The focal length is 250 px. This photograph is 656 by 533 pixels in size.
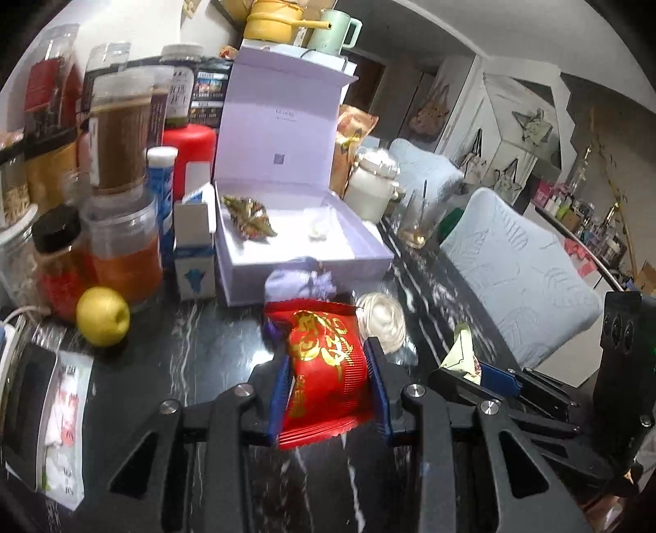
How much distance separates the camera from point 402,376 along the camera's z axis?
8.8cm

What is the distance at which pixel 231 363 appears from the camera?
214mm

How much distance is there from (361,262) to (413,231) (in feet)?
0.841

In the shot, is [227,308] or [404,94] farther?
[404,94]

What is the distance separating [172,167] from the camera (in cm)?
20.3

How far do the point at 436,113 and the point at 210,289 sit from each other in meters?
2.432

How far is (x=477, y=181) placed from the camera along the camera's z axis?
1.922 metres

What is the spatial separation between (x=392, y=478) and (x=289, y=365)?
176mm

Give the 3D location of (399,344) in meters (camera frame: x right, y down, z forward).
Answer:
(0.087, 0.079, 0.284)

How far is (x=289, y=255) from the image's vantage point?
364mm

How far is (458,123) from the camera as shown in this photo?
1.567 meters

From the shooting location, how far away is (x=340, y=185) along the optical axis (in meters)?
0.490

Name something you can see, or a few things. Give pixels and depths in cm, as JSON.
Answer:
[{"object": "red packet", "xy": [325, 376], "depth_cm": 9.3}]

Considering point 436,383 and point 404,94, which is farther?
point 404,94

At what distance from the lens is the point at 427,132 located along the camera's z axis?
74.98 inches

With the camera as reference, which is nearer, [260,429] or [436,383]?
[260,429]

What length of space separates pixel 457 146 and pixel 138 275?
2.270m

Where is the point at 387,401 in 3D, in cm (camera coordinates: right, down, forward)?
(2.0, 4.1, 7.4)
